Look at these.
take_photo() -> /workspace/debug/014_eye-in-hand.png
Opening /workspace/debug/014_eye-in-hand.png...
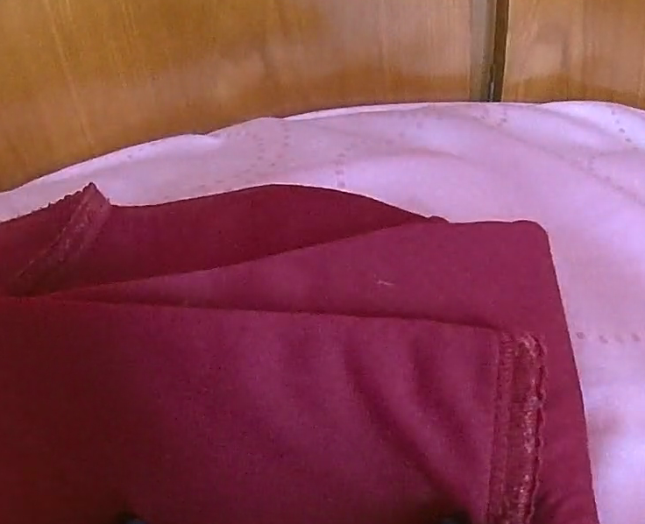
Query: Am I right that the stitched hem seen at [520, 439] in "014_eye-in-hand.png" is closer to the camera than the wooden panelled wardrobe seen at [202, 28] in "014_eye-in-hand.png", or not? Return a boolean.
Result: True
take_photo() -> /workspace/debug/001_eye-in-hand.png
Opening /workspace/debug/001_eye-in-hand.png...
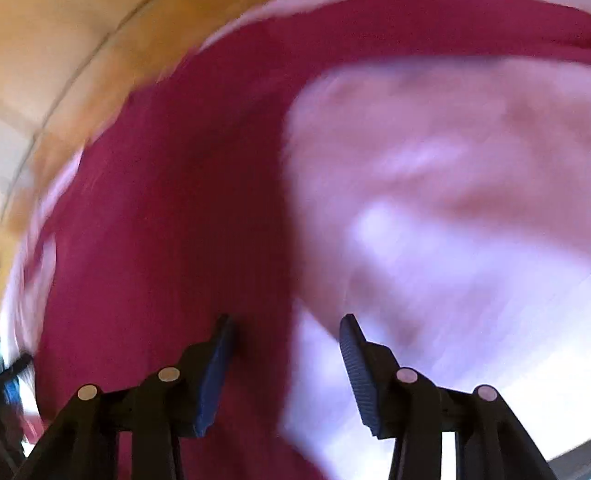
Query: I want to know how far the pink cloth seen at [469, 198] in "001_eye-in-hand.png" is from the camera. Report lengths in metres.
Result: I'd say 0.135 m.
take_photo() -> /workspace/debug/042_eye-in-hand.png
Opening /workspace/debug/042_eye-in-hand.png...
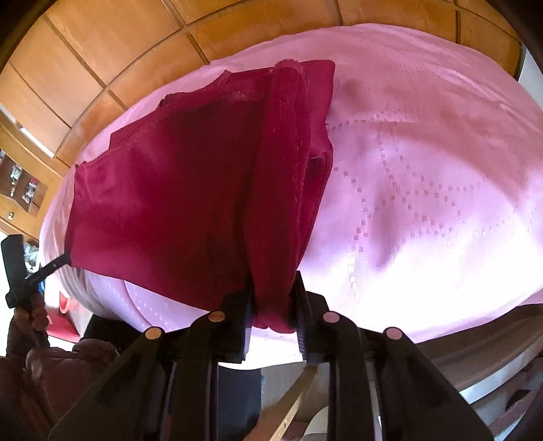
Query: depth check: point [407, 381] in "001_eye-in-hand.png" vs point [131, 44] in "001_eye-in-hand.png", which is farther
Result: I'd go with point [131, 44] in "001_eye-in-hand.png".
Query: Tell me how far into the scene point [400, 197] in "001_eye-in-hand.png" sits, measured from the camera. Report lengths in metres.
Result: It's 0.150 m away.
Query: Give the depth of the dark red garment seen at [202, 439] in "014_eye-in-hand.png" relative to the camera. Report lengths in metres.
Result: 0.117 m from the camera.
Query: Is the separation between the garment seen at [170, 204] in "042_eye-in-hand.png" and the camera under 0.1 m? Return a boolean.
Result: False
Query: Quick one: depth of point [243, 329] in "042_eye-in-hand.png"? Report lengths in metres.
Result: 0.076 m.
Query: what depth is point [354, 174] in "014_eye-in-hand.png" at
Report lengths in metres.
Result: Somewhere near 0.267 m.
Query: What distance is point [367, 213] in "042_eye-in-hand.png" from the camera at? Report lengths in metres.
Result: 0.136 m.
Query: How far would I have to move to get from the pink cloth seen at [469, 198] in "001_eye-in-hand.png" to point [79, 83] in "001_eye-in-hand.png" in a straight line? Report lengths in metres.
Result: Estimated: 0.752 m.
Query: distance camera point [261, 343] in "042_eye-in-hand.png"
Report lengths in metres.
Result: About 0.155 m from the camera.
